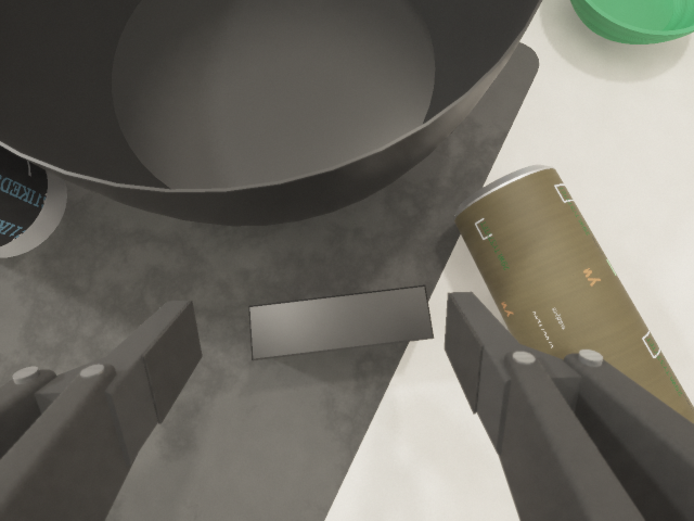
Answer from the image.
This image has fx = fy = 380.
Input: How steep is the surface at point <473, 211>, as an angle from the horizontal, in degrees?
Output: 61°.
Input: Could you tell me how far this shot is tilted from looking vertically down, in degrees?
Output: 13°.
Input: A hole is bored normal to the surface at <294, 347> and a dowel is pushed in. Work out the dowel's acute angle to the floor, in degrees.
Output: 89°.
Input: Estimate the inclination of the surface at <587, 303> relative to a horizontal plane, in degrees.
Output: 8°.
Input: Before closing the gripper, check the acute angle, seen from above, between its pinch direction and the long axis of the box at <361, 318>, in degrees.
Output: 5°.
